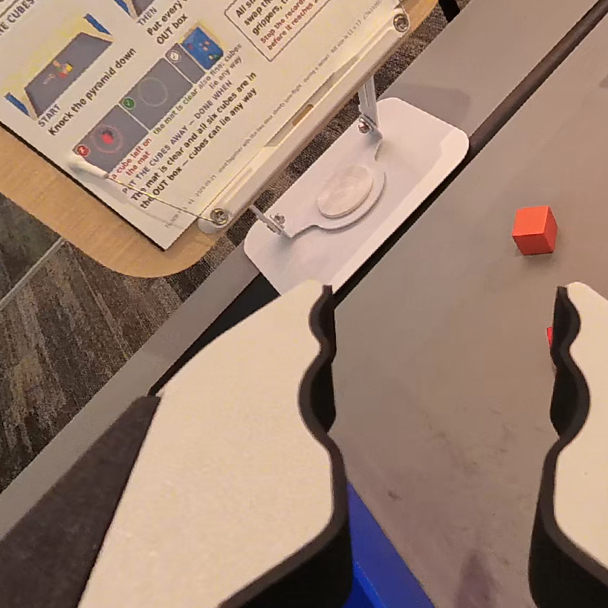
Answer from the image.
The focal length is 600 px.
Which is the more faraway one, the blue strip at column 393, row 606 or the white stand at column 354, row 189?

The white stand.

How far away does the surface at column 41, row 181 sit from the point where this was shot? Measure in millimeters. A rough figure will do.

435 mm.

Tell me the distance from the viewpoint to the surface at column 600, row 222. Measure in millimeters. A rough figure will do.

403 mm.

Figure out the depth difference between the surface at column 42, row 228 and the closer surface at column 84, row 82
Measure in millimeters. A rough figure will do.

2723 mm.

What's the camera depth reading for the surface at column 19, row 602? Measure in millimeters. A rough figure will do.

71 mm.

